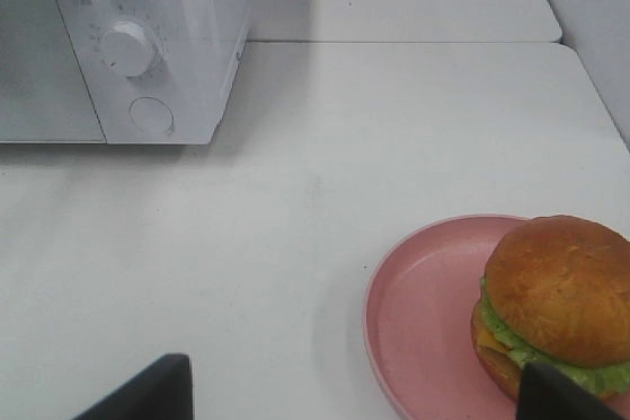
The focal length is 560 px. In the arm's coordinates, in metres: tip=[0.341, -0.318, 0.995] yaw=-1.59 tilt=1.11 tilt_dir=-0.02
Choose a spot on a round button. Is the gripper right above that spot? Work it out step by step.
Round button: pixel (129, 50)
Spot straight below the gripper: below the picture
Error right in the picture ≈ -0.167 m
Error up in the picture ≈ 0.340 m
Picture right, in the arm's axes = (cos(yaw), sin(yaw)) = (cos(-1.59), sin(-1.59)) = (-0.019, -1.000)
Picture up, in the arm's axes = (-sin(yaw), cos(yaw)) = (1.000, -0.019)
Move = error right × picture right + error up × picture up = -0.167 × (-0.019, -1.000) + 0.340 × (1.000, -0.019) = (0.343, 0.161) m
Target = tip + move = (0.341, -0.318) + (0.343, 0.161) = (0.684, -0.157) m
Length of the move = √(0.343² + 0.161²) = 0.379 m
Lined up (within 0.02 m)? 0.379 ≥ 0.02, so no
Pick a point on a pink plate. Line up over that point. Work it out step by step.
Pink plate: pixel (422, 296)
Spot straight below the gripper: below the picture
Error right in the picture ≈ 0.055 m
Error up in the picture ≈ 0.205 m
Picture right, in the arm's axes = (cos(yaw), sin(yaw)) = (cos(-1.59), sin(-1.59)) = (-0.019, -1.000)
Picture up, in the arm's axes = (-sin(yaw), cos(yaw)) = (1.000, -0.019)
Move = error right × picture right + error up × picture up = 0.055 × (-0.019, -1.000) + 0.205 × (1.000, -0.019) = (0.204, -0.059) m
Target = tip + move = (0.341, -0.318) + (0.204, -0.059) = (0.545, -0.377) m
Length of the move = √(0.204² + (-0.059)²) = 0.212 m
Lined up before the move (within 0.02 m)? 0.212 ≥ 0.02, so no
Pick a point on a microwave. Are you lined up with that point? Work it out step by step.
Microwave: pixel (96, 70)
Spot straight below the gripper: below the picture
Error right in the picture ≈ -0.197 m
Error up in the picture ≈ 0.343 m
Picture right, in the arm's axes = (cos(yaw), sin(yaw)) = (cos(-1.59), sin(-1.59)) = (-0.019, -1.000)
Picture up, in the arm's axes = (-sin(yaw), cos(yaw)) = (1.000, -0.019)
Move = error right × picture right + error up × picture up = -0.197 × (-0.019, -1.000) + 0.343 × (1.000, -0.019) = (0.347, 0.190) m
Target = tip + move = (0.341, -0.318) + (0.347, 0.190) = (0.688, -0.128) m
Length of the move = √(0.347² + 0.190²) = 0.396 m
Lined up (within 0.02 m)? 0.396 ≥ 0.02, so no
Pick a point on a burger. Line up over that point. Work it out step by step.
Burger: pixel (567, 302)
Spot straight below the gripper: below the picture
Error right in the picture ≈ 0.123 m
Error up in the picture ≈ 0.138 m
Picture right, in the arm's axes = (cos(yaw), sin(yaw)) = (cos(-1.59), sin(-1.59)) = (-0.019, -1.000)
Picture up, in the arm's axes = (-sin(yaw), cos(yaw)) = (1.000, -0.019)
Move = error right × picture right + error up × picture up = 0.123 × (-0.019, -1.000) + 0.138 × (1.000, -0.019) = (0.136, -0.126) m
Target = tip + move = (0.341, -0.318) + (0.136, -0.126) = (0.477, -0.444) m
Length of the move = √(0.136² + (-0.126)²) = 0.185 m
Lined up before the move (within 0.02 m)? 0.185 ≥ 0.02, so no
